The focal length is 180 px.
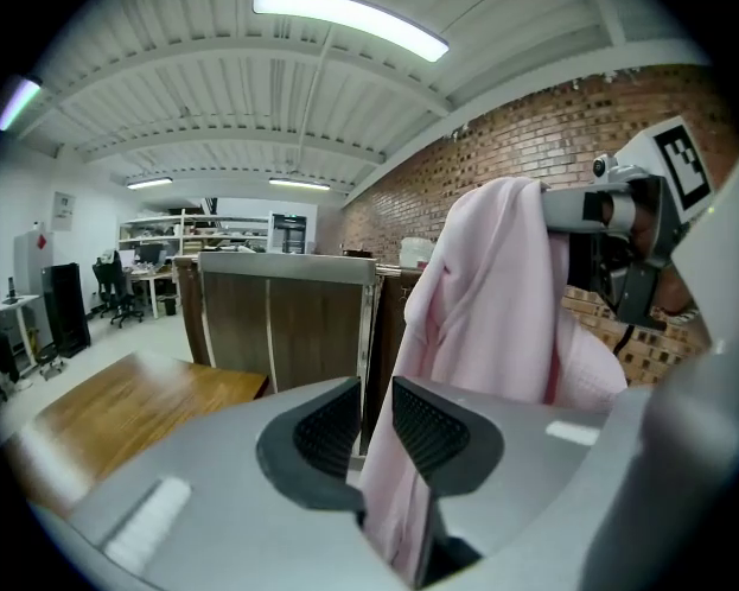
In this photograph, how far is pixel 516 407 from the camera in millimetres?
54

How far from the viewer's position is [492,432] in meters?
0.043

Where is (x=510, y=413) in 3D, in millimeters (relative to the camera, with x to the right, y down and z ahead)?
(53, 46, 50)

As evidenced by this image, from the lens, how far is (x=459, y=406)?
0.203 ft

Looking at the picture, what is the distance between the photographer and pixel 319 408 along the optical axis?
6.7cm

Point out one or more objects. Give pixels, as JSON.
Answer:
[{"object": "garment", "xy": [492, 304]}]

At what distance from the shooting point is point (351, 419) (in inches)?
3.68

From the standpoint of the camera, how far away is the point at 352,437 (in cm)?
9.5

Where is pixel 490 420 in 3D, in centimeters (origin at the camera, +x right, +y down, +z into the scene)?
(4.3, 4.5, 4.9)

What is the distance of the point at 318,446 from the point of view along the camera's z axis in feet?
0.210

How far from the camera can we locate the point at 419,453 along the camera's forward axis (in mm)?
79
